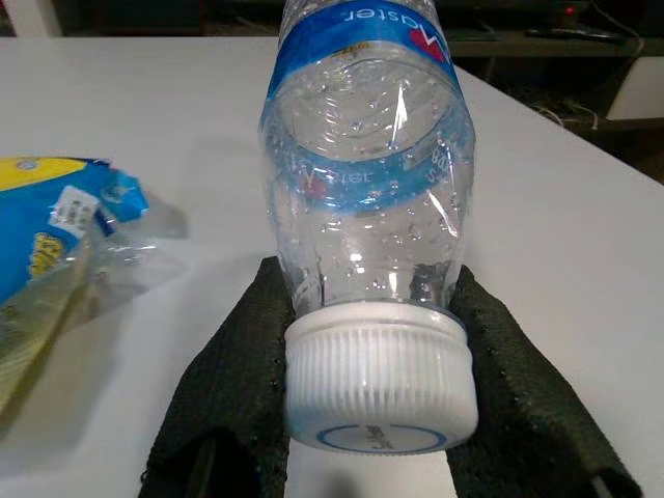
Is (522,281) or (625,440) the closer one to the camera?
(625,440)

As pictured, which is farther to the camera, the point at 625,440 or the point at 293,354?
the point at 625,440

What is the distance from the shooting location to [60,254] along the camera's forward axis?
0.499 feet

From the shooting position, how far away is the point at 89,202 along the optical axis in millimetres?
179

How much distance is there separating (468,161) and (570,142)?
1.042 ft

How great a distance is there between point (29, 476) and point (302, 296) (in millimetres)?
107

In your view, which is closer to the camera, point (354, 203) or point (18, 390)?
point (354, 203)

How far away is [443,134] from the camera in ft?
0.30

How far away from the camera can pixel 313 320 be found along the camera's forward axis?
2.59 inches

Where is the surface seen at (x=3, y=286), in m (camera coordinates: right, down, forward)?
(-0.099, 0.013, 0.126)

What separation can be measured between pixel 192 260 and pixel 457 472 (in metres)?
0.15

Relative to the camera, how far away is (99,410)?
135 mm

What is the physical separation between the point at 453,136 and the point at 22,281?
13.6cm

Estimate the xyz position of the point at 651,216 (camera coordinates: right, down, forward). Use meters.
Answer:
(0.199, -0.018, 0.260)

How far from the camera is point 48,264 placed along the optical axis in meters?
0.14

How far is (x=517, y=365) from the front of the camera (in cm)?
6.4

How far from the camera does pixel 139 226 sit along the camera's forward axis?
0.21 metres
